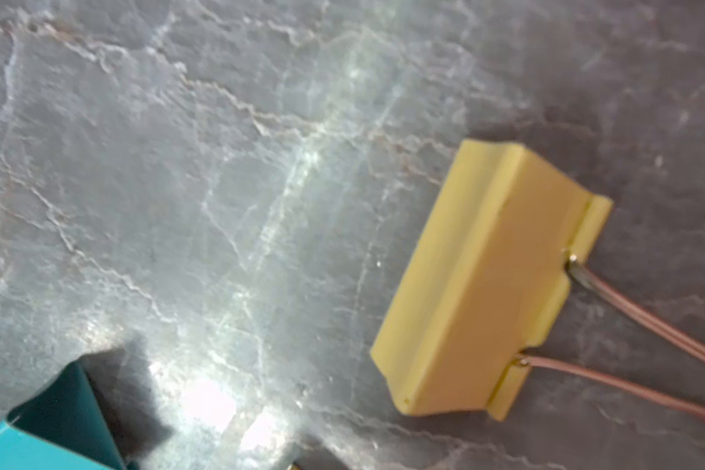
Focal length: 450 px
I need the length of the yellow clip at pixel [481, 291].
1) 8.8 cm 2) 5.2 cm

2

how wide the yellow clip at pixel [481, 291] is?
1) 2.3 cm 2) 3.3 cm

2

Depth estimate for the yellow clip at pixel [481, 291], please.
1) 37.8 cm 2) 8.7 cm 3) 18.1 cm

2

